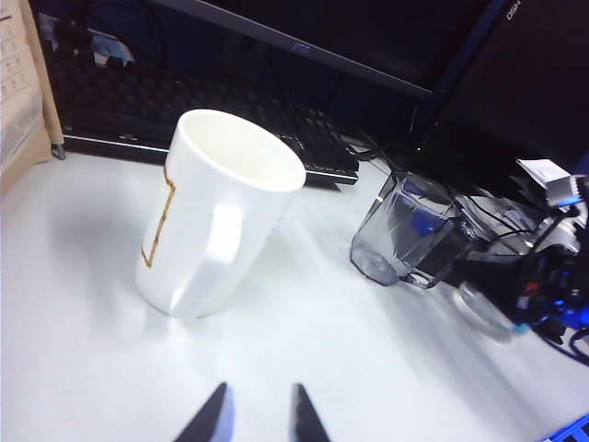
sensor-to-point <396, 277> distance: 0.44 m
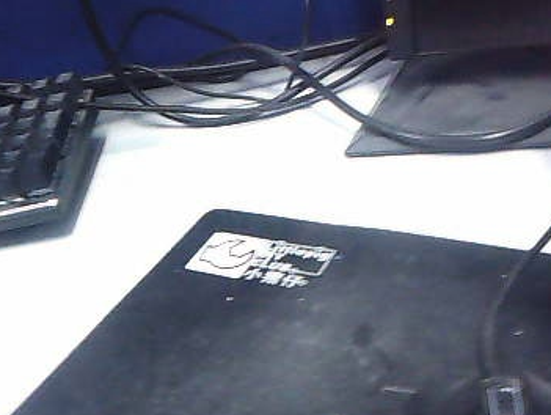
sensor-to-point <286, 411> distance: 0.28 m
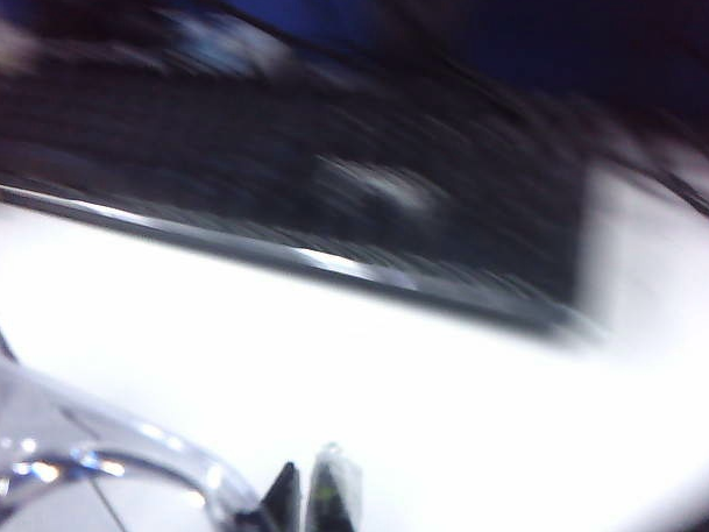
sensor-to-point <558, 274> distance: 0.22 m
